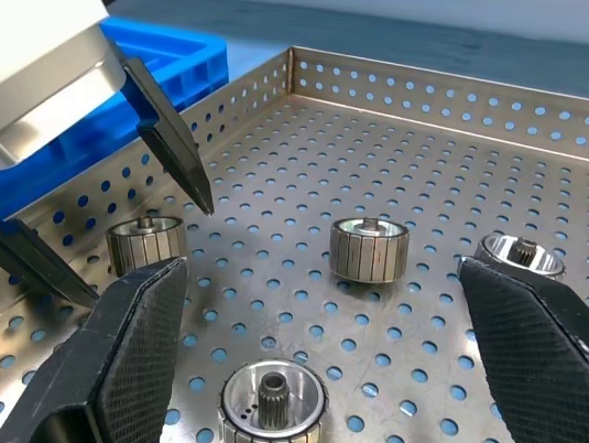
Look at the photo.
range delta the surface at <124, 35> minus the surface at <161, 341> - 266mm
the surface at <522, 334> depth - 78mm
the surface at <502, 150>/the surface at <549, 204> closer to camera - The surface at <549, 204>
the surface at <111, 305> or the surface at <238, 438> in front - The surface at <111, 305>
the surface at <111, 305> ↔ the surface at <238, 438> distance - 83mm
